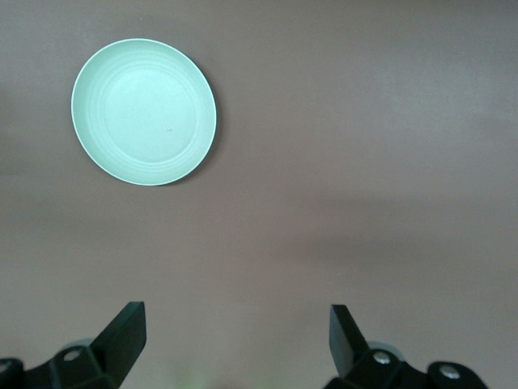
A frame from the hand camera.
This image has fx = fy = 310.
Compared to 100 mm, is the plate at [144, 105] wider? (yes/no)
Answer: Yes
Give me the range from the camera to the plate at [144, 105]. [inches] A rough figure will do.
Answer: The plate at [144, 105] sits about 20 in away.
